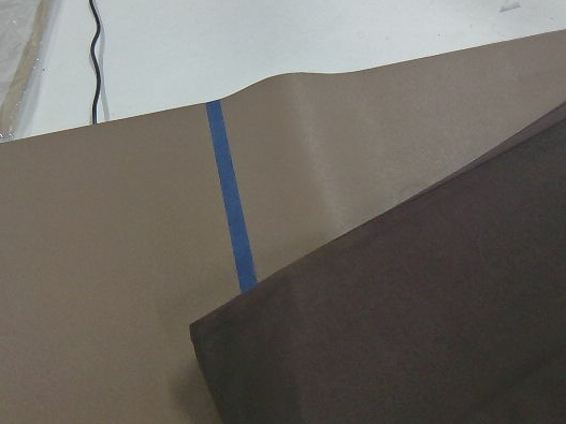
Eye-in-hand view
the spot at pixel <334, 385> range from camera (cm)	23.6
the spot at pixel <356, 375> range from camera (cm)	23.9
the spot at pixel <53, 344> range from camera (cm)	26.4
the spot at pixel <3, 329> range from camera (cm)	26.9
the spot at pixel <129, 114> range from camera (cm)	47.3
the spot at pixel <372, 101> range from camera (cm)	33.4
